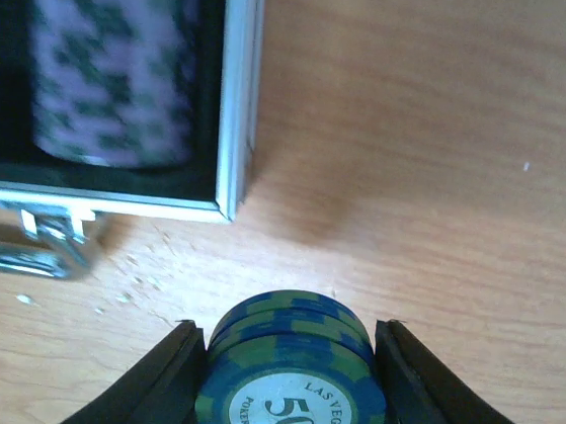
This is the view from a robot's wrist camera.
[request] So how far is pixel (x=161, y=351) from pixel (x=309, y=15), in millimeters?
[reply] About 103mm apart.
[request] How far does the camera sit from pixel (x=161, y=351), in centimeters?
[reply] Estimated at 8.1cm.
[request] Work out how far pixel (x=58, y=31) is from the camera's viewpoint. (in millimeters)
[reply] Around 84mm.
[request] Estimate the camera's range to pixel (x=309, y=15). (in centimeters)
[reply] Maybe 12.1cm.
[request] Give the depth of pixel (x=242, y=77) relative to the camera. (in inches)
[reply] Close to 3.8in.
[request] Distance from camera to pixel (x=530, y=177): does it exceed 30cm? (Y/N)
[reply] N
